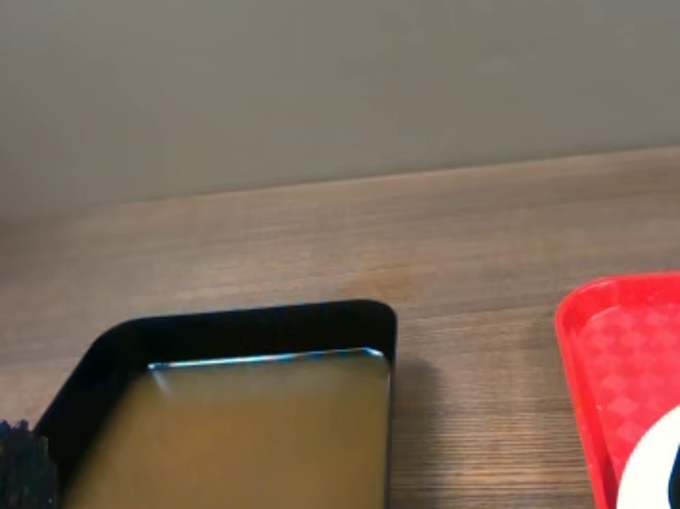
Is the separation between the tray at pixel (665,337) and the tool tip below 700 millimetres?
Yep

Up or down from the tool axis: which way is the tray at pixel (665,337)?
Down

